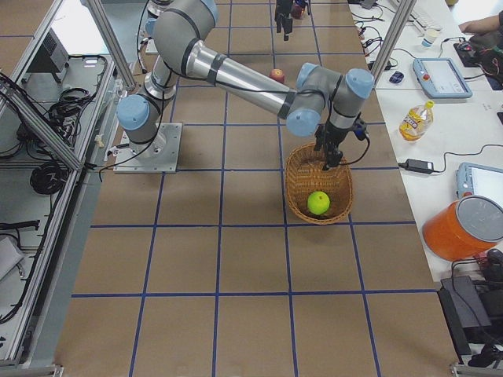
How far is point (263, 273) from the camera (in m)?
0.979
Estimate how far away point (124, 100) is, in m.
1.041
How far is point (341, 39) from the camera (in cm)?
161.7
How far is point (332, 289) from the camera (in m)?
0.952
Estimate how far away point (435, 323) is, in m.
0.897
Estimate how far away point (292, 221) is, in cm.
106.9
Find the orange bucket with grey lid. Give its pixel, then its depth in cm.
(470, 226), 92.0 cm
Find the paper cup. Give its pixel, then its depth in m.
(431, 34), 1.630 m
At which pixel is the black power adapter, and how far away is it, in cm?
(417, 166), 125.6 cm
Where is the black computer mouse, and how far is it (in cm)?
(398, 77), 153.2 cm
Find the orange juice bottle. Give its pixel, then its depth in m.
(417, 122), 1.259 m
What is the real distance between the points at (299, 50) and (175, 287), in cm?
131.9
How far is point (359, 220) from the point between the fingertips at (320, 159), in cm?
27.9
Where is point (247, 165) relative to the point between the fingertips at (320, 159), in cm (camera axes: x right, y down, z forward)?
-25.3, 0.7, 19.0
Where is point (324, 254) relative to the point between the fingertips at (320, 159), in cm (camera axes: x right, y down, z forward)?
1.5, 32.8, 0.4
